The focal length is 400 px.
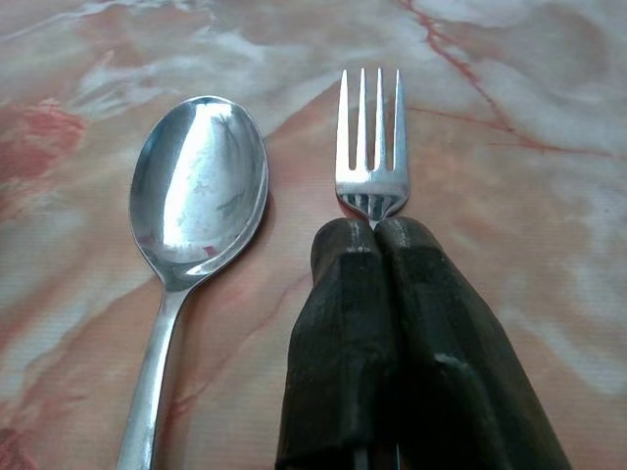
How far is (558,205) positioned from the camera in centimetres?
12.2

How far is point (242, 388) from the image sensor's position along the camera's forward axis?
9.5 centimetres

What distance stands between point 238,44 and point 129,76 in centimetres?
5.0

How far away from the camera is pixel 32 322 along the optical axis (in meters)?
0.107

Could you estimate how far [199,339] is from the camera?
0.102 metres

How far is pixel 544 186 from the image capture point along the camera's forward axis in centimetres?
12.6

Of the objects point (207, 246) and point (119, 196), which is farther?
point (119, 196)

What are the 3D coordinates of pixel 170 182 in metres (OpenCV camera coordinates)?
(-0.040, -0.015, 0.112)

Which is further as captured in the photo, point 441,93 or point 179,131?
point 441,93

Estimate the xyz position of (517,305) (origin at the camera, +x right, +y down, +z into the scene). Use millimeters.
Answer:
(54, 19, 105)

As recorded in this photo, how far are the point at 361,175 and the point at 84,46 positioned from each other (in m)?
0.153

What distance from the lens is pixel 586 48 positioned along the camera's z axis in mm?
166

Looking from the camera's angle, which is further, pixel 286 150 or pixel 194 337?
pixel 286 150

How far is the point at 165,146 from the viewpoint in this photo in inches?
4.60

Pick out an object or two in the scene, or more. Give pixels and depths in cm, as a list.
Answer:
- fork (372, 183): 12.8 cm
- spoon (196, 186): 11.2 cm

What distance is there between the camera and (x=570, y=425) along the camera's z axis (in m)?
0.090

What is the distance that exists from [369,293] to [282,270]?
0.147 ft

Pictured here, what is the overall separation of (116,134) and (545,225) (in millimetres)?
152
